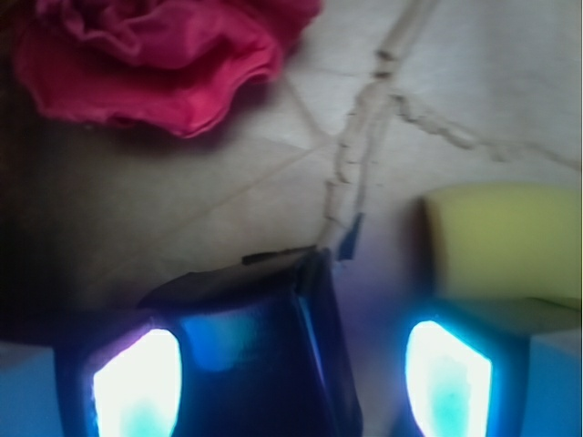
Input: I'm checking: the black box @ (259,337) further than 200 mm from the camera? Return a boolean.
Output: False
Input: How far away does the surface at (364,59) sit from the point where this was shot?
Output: 76 mm.
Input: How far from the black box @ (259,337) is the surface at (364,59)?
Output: 73 mm.
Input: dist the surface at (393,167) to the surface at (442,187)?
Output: 14 mm.
